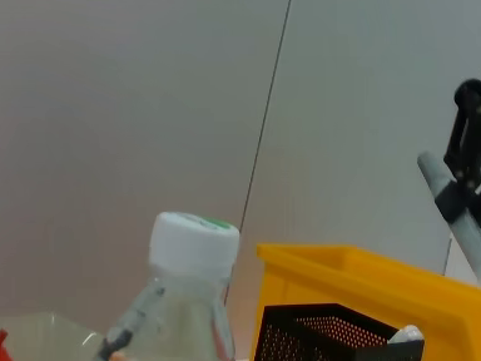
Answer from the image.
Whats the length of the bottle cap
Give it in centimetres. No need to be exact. 3 cm.
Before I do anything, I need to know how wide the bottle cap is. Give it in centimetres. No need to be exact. 2 cm.
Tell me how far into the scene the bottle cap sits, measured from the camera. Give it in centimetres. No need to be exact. 26 cm.
